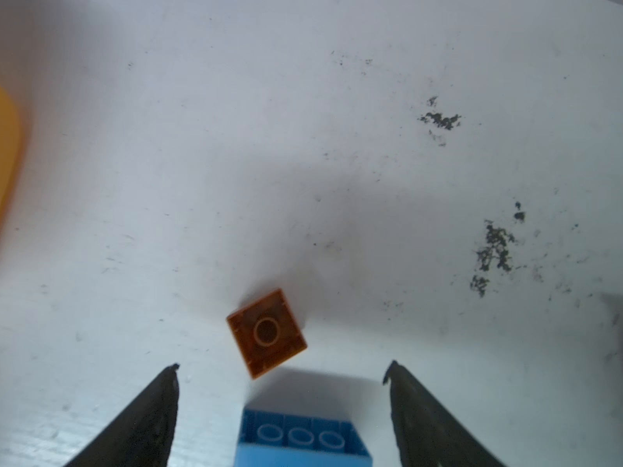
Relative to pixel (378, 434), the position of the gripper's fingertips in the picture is higher.
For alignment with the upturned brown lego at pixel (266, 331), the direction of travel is left.
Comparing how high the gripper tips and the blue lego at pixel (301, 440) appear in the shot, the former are higher.
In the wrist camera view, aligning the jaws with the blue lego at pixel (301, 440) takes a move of 0.8 centimeters right and 6.7 centimeters down.
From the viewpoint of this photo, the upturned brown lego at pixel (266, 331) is 13.8 centimeters away.
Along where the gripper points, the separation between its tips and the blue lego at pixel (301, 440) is 1.6 centimeters.
